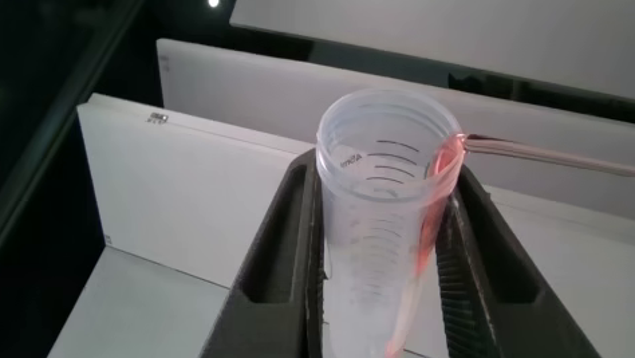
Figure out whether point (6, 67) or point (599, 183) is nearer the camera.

Point (599, 183)

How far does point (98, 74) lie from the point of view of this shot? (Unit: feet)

Approx. 8.9 feet

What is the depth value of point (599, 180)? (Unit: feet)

Approx. 3.0 feet

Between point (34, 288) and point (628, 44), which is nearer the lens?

Point (628, 44)

